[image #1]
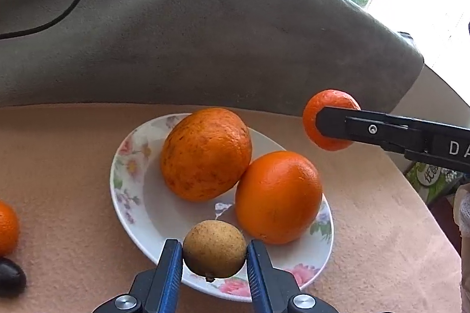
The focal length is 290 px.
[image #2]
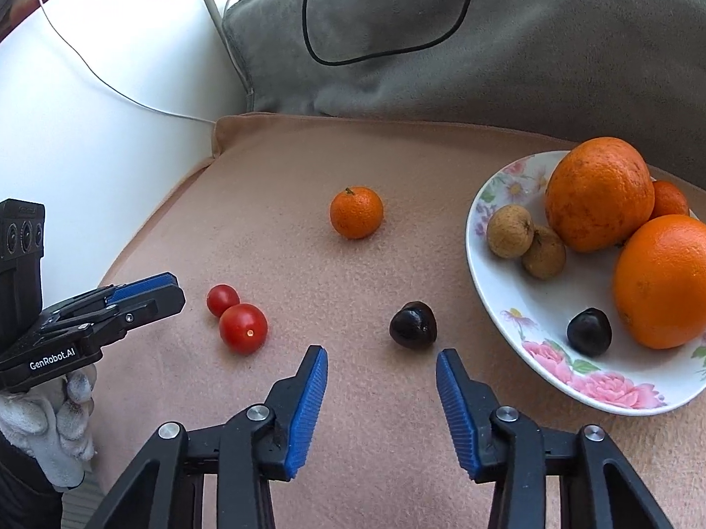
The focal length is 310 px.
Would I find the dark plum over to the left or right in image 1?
Left.
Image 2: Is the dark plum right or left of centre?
Right.
